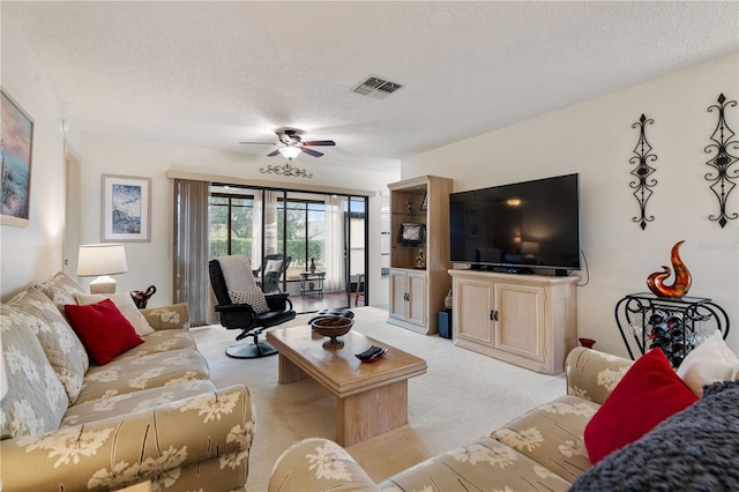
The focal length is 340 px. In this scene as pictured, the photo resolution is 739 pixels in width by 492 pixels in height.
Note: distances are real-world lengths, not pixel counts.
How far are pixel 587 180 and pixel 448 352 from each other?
2202 mm

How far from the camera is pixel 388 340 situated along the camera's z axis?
4098mm

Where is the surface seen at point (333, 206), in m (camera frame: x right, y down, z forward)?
(-0.64, -0.70, 5.88)

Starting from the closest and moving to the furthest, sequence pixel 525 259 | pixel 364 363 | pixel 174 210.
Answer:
1. pixel 364 363
2. pixel 525 259
3. pixel 174 210

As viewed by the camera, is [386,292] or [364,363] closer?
[364,363]

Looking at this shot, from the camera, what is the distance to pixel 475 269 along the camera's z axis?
13.1 feet

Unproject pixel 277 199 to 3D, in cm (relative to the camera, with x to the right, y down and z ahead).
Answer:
(-147, -75, 538)

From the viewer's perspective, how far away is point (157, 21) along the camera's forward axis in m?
2.05

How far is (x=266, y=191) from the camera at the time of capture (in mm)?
5258

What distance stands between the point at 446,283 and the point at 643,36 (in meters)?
3.09

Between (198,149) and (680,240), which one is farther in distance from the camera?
(198,149)

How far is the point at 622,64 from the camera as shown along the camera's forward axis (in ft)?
8.37

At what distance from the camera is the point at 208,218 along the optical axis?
471 centimetres

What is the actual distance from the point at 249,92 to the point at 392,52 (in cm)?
139

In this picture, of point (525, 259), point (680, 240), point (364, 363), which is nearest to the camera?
point (364, 363)

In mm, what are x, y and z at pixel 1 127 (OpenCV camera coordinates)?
(-1924, -619, 1754)

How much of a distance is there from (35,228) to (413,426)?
2977mm

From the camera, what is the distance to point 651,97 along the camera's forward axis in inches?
111

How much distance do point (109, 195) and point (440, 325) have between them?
4.48 meters

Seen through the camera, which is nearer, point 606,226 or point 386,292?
point 606,226

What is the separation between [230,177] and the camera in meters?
4.89

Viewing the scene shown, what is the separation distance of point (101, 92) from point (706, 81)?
4998mm

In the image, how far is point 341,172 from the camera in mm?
5887
